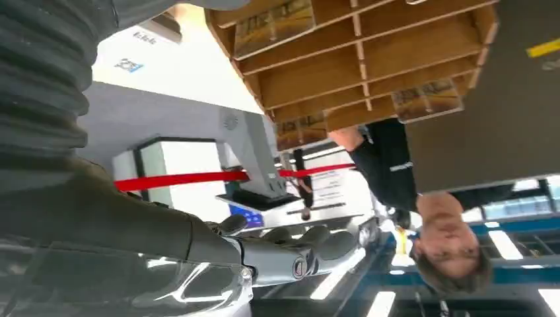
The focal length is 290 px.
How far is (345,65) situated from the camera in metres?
0.313

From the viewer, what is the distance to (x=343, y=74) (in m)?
0.312

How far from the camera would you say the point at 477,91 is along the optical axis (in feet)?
1.239

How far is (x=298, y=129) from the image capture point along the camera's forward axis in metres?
0.342

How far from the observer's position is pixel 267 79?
1.115ft

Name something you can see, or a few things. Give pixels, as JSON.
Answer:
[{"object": "box", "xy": [356, 59]}]

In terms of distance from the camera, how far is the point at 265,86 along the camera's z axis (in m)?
0.339

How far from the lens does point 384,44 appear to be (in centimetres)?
30.6
